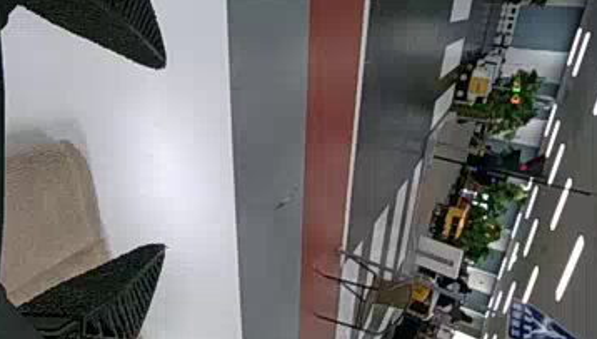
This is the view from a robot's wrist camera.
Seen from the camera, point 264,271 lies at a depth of two hundred forty centimetres.
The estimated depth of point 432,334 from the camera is eight hundred eighty-eight centimetres.
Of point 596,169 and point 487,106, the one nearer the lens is point 596,169.
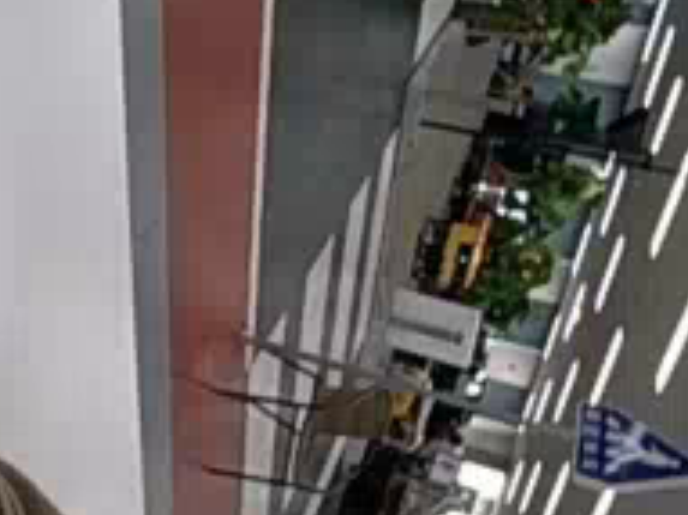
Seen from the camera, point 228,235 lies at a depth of three hundred twenty-three centimetres.
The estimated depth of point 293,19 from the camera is three hundred forty-two centimetres.
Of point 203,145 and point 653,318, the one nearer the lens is point 203,145.
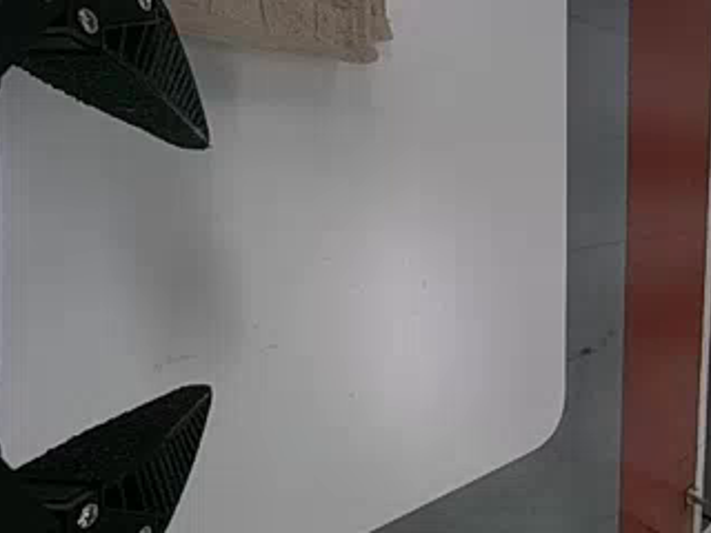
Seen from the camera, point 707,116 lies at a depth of two hundred twenty-six centimetres.
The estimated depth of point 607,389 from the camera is one hundred ninety-four centimetres.
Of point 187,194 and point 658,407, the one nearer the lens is point 187,194.
